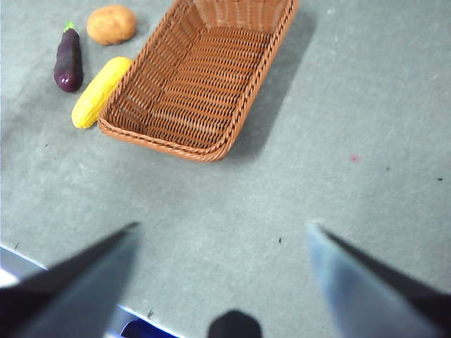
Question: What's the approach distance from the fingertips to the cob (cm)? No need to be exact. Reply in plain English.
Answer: 37 centimeters in the pointing direction.

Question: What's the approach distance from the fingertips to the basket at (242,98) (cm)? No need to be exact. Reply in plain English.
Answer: 26 centimeters in the pointing direction.

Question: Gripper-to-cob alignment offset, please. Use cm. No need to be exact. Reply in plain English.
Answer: Just 19 centimeters to the left and 1 centimeter up.

